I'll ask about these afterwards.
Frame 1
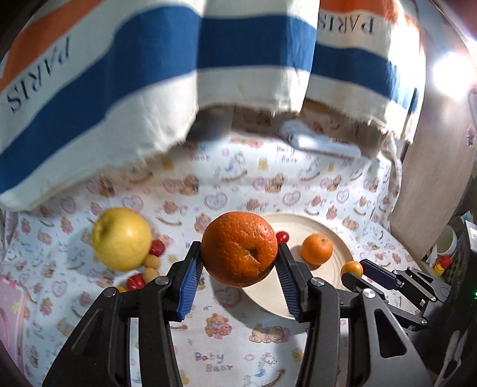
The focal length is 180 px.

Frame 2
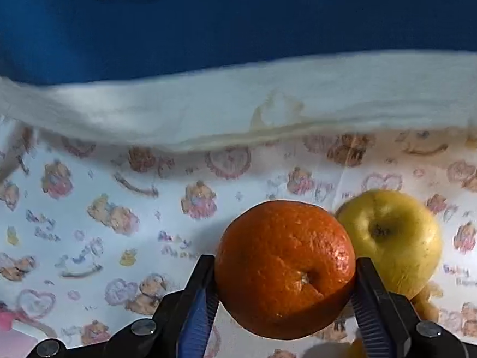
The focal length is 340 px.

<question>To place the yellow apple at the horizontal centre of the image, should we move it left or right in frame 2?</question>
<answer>Left</answer>
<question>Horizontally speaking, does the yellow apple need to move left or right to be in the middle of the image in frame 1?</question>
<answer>Right</answer>
